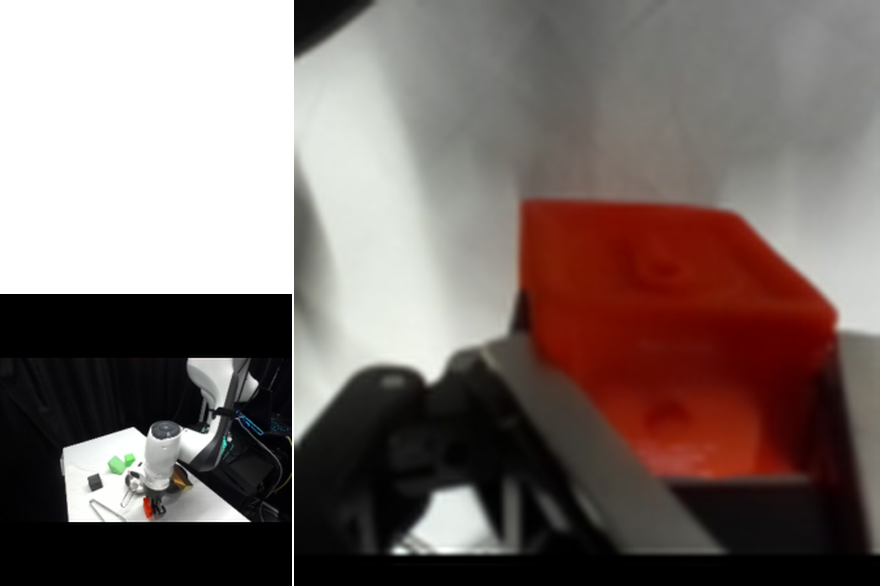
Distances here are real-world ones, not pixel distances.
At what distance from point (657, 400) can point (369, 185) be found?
10.9 cm

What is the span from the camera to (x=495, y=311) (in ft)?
0.660

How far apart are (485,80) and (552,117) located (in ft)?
0.070

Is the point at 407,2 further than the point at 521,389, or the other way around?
the point at 407,2

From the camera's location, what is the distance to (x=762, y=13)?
0.164m

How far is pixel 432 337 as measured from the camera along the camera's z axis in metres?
0.204

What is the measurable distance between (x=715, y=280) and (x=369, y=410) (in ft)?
0.216

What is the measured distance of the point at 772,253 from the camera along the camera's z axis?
137 mm

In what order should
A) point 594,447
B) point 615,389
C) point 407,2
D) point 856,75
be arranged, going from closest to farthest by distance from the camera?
point 594,447 → point 615,389 → point 407,2 → point 856,75

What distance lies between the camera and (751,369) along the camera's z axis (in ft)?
0.376

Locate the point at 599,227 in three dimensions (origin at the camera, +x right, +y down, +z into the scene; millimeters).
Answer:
(3, -15, 140)

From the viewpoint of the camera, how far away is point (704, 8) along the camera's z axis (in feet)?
0.531

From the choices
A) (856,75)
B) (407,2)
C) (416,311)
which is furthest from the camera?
(416,311)

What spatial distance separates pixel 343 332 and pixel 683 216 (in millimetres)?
117

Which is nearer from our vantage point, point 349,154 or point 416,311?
point 349,154

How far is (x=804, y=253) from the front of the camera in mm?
200

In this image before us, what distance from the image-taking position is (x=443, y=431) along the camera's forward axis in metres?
0.108

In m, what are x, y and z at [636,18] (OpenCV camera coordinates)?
(0.013, -0.071, 0.161)

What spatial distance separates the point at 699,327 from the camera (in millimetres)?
111

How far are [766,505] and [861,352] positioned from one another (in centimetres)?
3.9

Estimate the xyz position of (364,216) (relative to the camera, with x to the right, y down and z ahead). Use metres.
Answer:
(-0.066, -0.022, 0.181)

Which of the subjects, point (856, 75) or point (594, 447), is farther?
point (856, 75)

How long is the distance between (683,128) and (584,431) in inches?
4.40
